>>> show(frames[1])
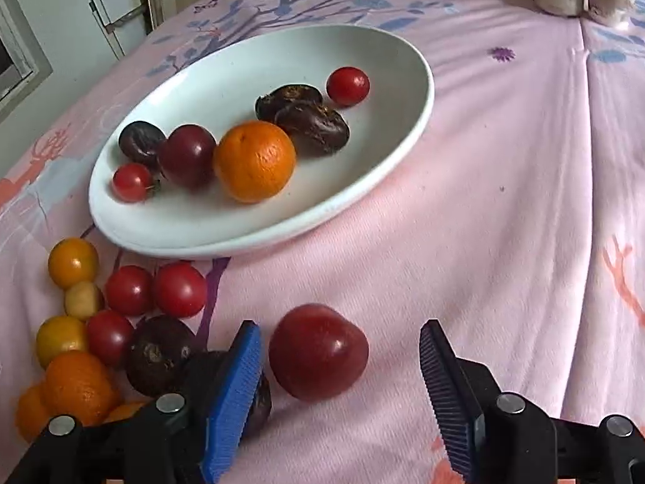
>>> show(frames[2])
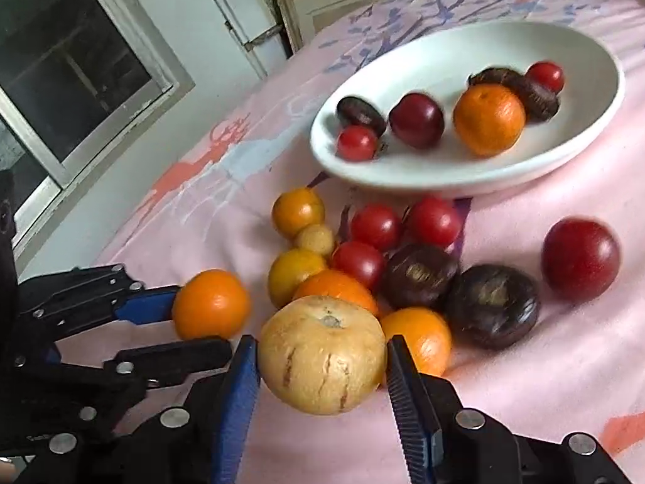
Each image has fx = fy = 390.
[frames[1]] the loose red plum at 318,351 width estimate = 3.7 centimeters
